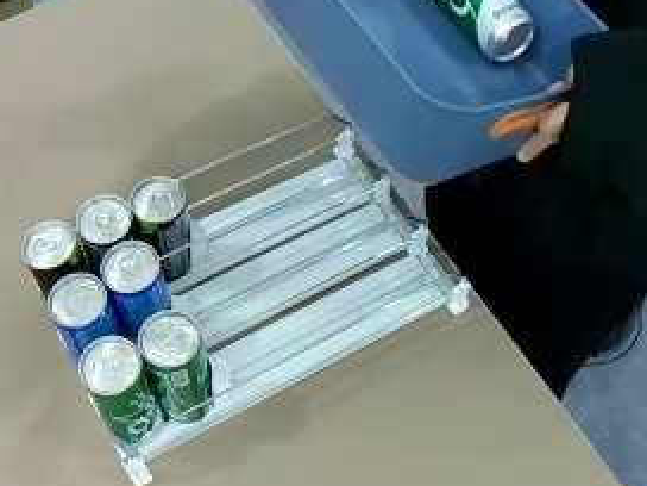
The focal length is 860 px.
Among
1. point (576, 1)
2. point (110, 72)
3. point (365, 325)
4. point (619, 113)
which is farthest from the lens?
point (110, 72)

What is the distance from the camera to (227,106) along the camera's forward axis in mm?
1011

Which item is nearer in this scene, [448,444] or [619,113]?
[619,113]

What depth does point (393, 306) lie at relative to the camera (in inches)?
34.13

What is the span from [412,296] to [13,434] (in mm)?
426

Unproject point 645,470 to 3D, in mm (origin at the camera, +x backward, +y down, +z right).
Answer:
(-1689, 482, 682)

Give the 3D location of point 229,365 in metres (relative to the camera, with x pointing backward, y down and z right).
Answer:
(-0.828, 0.118, -0.093)

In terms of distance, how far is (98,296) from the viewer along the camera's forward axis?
70.8 cm

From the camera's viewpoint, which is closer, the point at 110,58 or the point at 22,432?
the point at 22,432

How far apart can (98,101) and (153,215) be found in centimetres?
30.2

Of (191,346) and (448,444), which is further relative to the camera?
(448,444)

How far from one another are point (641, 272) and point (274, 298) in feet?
1.294

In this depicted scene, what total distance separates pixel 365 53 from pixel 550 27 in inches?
7.26

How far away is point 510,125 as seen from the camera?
1.992 feet

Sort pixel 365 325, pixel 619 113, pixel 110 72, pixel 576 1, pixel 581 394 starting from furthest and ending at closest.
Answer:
pixel 581 394 > pixel 110 72 > pixel 365 325 > pixel 576 1 > pixel 619 113

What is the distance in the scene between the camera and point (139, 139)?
3.226 ft

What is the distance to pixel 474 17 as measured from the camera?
690 millimetres

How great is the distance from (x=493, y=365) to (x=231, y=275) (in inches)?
11.12

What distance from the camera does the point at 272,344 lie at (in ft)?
2.761

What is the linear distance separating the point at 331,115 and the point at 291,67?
0.304 feet

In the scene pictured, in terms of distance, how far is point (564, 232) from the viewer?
894 millimetres

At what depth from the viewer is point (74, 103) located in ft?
3.320

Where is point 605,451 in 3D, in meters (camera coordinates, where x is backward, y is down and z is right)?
(-1.713, 0.441, 0.595)
